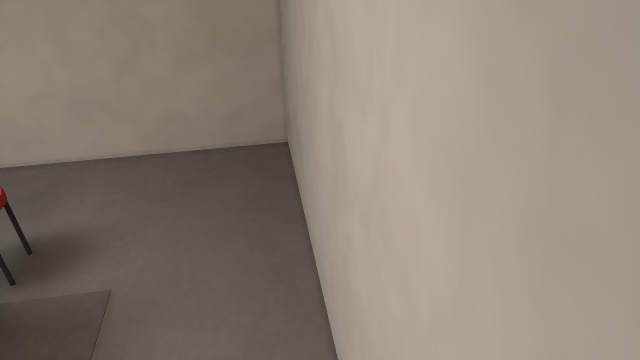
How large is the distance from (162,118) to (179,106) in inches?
6.94

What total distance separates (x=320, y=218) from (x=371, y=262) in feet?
3.322

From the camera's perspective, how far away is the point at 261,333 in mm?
2238

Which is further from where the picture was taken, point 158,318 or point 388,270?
point 158,318

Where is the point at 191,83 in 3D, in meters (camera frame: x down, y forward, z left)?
(-0.756, 3.507, 1.007)

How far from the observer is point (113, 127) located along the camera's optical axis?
11.791 feet

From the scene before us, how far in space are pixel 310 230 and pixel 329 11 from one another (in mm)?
1584

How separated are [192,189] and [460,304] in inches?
114.07

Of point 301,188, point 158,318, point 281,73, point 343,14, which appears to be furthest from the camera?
point 281,73

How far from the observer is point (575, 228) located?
404mm

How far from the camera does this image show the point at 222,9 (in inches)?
128.07

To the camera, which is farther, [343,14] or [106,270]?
[106,270]

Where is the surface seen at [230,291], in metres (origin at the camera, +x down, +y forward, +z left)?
(0.617, 2.475, 0.495)

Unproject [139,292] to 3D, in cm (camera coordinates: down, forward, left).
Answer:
(62.3, 247.8, 100.0)

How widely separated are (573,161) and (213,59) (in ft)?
10.952

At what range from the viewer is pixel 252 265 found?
8.673 ft

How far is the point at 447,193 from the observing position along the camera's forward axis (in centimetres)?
67.4

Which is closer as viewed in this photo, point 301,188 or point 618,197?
point 618,197

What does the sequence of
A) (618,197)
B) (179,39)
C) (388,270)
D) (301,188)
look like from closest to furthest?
(618,197) → (388,270) → (301,188) → (179,39)

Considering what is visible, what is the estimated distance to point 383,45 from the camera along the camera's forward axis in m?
0.913

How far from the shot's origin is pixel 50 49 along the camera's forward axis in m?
3.205

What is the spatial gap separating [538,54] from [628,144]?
0.134 metres

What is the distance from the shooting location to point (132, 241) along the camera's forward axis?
283.9 centimetres
